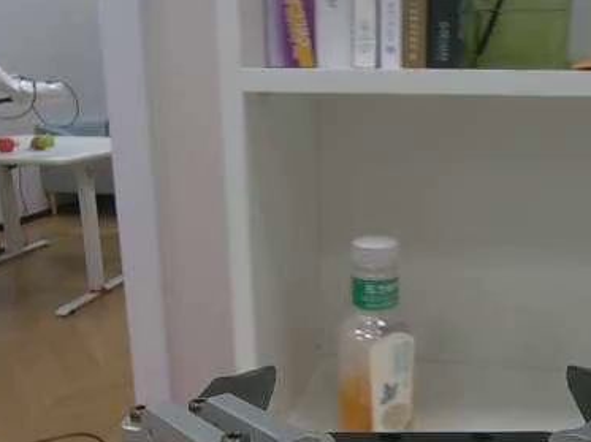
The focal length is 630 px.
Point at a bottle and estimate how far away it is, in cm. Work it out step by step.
Location: (376, 341)
Edge pixels: (339, 333), (407, 333)
Span in pixels = 407 − 339 = 68 px
True span ≈ 5.9 cm
Depth = focal length × true span / span in pixels = 630 × 5.9 / 68 = 54.7 cm
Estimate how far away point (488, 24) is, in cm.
55.1
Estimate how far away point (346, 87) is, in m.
0.465
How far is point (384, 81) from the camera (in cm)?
46.1
